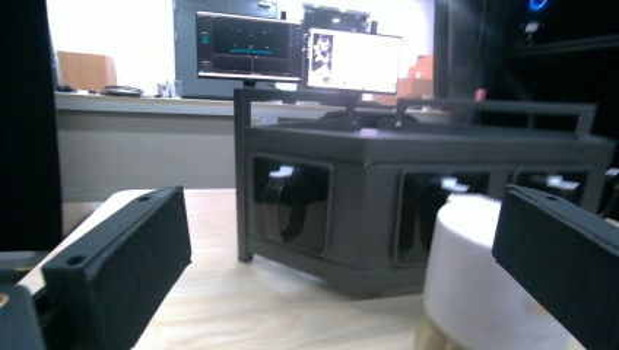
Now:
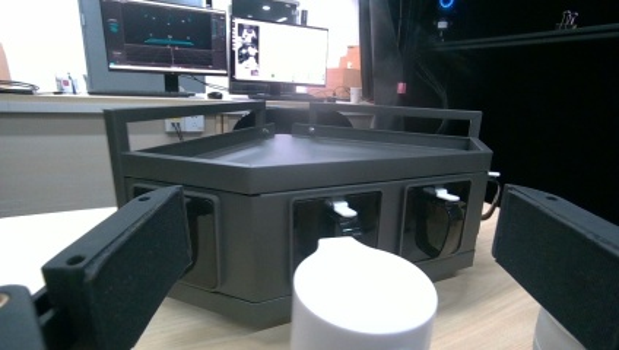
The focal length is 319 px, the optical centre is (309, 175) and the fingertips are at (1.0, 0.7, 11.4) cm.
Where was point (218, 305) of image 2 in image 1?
[321, 271]
